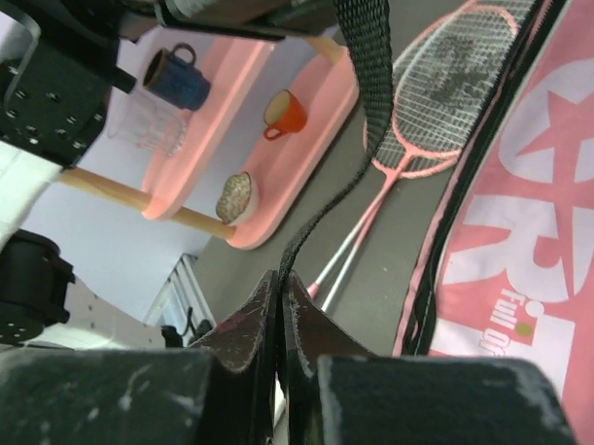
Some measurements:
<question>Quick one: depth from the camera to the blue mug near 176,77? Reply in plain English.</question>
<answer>Around 52.6 cm.</answer>
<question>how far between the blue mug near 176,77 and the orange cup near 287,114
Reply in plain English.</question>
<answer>Approximately 17.7 cm.</answer>
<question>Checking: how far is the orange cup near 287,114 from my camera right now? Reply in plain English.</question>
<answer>Maybe 61.3 cm.</answer>
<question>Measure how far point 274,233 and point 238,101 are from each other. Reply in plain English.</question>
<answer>Around 23.9 cm, point to point.</answer>
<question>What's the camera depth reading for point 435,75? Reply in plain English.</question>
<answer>About 50.8 cm from the camera.</answer>
